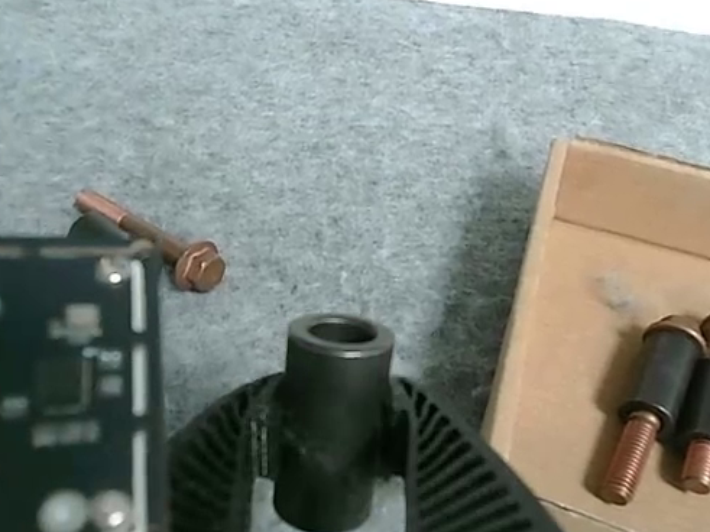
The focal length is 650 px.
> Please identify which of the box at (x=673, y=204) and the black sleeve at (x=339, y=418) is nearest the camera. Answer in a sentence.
Pretty sure it's the black sleeve.
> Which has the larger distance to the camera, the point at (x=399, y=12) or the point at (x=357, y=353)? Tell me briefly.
the point at (x=399, y=12)
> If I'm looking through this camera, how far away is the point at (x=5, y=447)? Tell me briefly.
Around 6.3 centimeters.
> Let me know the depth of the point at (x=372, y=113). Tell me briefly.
Maybe 33.1 centimeters.
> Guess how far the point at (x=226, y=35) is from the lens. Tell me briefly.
Approximately 37.3 centimeters.
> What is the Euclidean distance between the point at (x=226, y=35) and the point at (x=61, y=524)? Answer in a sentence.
It comes to 34.9 centimeters.
